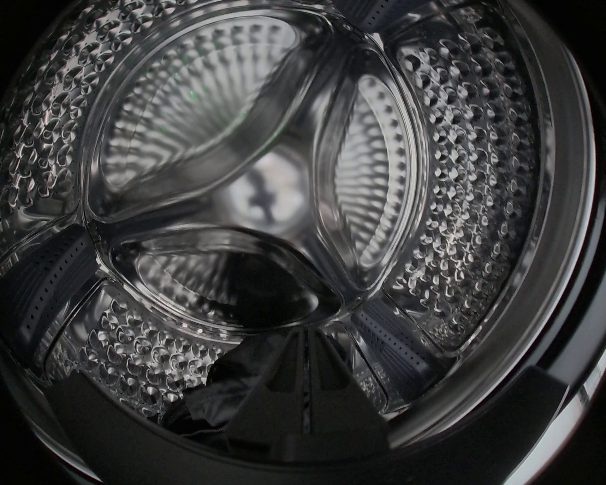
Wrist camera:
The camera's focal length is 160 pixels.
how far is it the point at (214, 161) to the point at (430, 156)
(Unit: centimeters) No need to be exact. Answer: 30 cm
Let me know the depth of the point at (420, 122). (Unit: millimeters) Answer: 183 mm
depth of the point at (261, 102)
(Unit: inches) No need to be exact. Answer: 5 in
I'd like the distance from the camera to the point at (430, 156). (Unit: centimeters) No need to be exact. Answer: 20 cm
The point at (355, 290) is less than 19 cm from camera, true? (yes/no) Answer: no
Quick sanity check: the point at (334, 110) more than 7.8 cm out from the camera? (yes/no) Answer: yes
